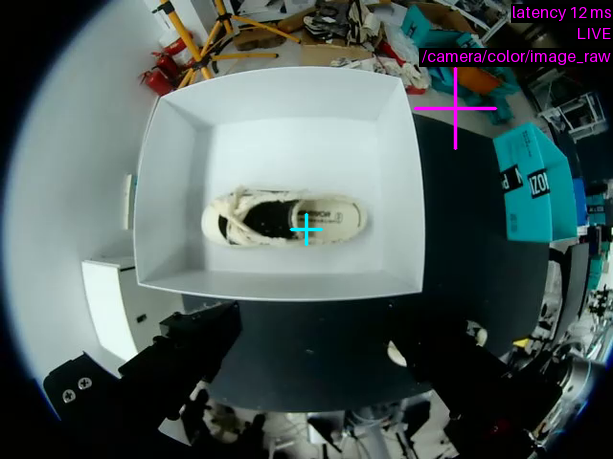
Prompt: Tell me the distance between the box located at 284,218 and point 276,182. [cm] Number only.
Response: 10.5

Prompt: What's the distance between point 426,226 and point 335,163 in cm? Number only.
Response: 21.1

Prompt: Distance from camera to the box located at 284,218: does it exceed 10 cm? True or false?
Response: True.

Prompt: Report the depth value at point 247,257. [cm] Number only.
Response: 34.3

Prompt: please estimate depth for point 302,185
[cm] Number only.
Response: 34.4

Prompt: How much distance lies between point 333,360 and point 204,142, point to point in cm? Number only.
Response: 50.9

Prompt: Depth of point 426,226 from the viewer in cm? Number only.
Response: 34.9

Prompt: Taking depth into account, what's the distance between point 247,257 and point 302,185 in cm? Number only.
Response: 15.8

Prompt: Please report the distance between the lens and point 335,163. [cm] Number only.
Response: 34.5

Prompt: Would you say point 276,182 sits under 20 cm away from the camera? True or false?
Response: False.

